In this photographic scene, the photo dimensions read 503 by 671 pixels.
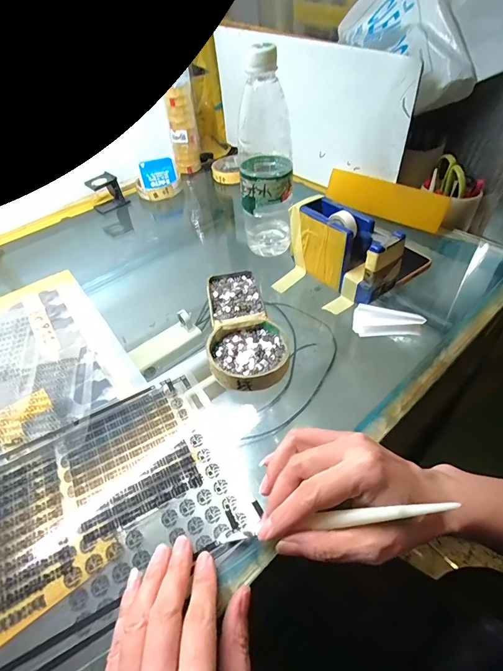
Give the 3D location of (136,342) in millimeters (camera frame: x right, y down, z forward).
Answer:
(-207, 13, 646)

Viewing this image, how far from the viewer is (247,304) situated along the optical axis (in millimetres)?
420

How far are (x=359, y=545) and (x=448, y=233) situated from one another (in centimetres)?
46.1

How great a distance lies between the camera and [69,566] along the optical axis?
0.249 meters

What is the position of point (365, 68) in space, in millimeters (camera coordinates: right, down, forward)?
(149, -348, 469)

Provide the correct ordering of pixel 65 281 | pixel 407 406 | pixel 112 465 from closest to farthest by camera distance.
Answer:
pixel 112 465, pixel 407 406, pixel 65 281

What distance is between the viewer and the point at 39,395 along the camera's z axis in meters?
0.354

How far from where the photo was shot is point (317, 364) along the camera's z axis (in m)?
0.581

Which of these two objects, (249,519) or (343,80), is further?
(343,80)

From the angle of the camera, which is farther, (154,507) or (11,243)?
(11,243)

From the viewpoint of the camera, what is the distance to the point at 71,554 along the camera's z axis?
0.253 metres

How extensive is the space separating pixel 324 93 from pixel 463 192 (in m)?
0.252

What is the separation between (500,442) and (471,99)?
1.161m

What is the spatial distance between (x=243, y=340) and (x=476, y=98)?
0.457 metres

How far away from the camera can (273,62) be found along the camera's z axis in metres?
0.361

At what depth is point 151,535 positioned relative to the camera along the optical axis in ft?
0.857

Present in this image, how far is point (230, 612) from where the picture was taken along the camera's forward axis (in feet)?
0.727

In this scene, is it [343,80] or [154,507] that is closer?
[154,507]

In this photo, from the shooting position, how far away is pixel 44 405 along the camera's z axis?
1.134 feet

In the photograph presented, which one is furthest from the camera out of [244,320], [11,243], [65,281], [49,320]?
[11,243]

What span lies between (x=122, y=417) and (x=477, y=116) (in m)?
0.597

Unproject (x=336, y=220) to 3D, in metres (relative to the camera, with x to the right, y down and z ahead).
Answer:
(0.096, -0.129, 0.405)

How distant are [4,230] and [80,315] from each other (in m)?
0.309
